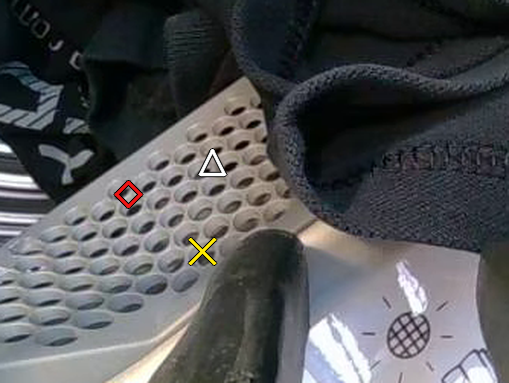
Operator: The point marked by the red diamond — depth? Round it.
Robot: 7 inches.
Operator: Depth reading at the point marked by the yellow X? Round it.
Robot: 6 inches.
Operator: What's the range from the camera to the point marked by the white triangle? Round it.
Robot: 7 inches.
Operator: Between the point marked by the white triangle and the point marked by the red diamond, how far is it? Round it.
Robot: 1 inch.
